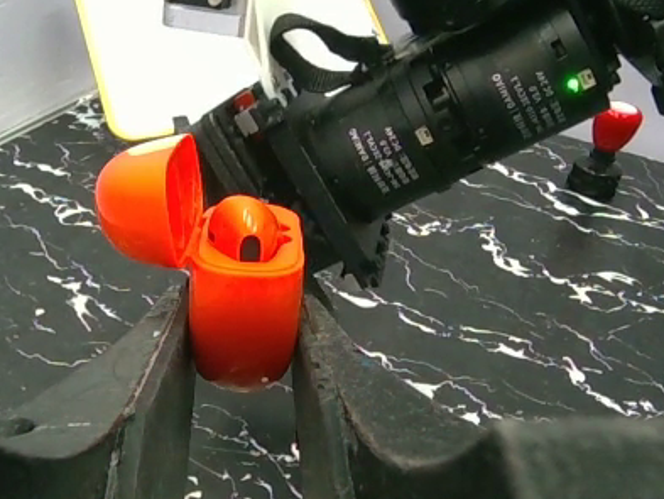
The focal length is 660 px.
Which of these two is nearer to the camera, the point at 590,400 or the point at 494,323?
the point at 590,400

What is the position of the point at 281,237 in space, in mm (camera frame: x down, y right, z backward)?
(-2, -9, -121)

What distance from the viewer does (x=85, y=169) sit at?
548 millimetres

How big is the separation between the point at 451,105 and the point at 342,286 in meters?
0.231

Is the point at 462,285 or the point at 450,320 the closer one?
the point at 450,320

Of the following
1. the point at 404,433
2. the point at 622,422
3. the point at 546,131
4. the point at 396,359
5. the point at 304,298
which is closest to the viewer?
the point at 622,422

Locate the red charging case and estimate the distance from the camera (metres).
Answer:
(244, 305), 0.111 metres

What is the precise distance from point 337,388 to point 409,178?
182mm

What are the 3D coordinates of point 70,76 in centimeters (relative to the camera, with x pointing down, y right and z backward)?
(-18.2, -27.6, -66.7)

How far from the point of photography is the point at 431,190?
10.80 inches

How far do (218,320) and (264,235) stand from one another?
0.054ft

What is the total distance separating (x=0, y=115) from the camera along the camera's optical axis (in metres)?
0.598

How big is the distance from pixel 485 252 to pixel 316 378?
43.4 cm

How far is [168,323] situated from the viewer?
0.120 m

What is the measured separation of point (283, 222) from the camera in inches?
5.03

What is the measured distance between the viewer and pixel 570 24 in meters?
0.234

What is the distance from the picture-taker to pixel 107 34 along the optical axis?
569 millimetres

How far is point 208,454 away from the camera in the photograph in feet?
1.127
